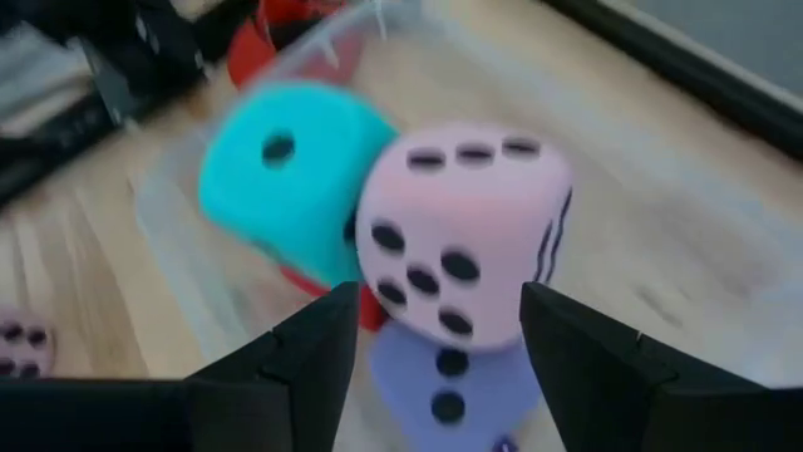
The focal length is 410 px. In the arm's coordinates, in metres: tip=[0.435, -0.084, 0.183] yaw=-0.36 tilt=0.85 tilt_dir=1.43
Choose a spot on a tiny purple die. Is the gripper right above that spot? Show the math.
Tiny purple die: at (461, 396)
Where the gripper would land: (470, 349)
Offset right in the image ~ -0.009 m
Offset up in the image ~ -0.016 m
Image right, in the arm's axes = (cos(yaw), sin(yaw)) = (cos(-0.36), sin(-0.36)) = (0.936, -0.352)
Image up, in the arm's axes = (-sin(yaw), cos(yaw)) = (0.352, 0.936)
Move = offset right * image right + offset up * image up = -0.009 * (0.936, -0.352) + (-0.016) * (0.352, 0.936) = (-0.014, -0.012) m
Target = tip + move = (0.435, -0.084) + (-0.014, -0.012) = (0.421, -0.096) m
Length of the move = sqrt((-0.014)**2 + (-0.012)**2) = 0.018 m
Lined up (within 0.02 m)? 0.018 < 0.02, so yes
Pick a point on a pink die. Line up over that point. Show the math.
Pink die: at (467, 193)
Where the gripper would land: (470, 349)
Offset right in the image ~ 0.008 m
Offset up in the image ~ 0.048 m
Image right, in the arm's axes = (cos(yaw), sin(yaw)) = (cos(-0.36), sin(-0.36)) = (0.936, -0.352)
Image up, in the arm's axes = (-sin(yaw), cos(yaw)) = (0.352, 0.936)
Move = offset right * image right + offset up * image up = 0.008 * (0.936, -0.352) + 0.048 * (0.352, 0.936) = (0.024, 0.042) m
Target = tip + move = (0.435, -0.084) + (0.024, 0.042) = (0.459, -0.042) m
Length of the move = sqrt(0.024**2 + 0.042**2) = 0.048 m
Lined up already (within 0.02 m)? 0.048 >= 0.02, so no
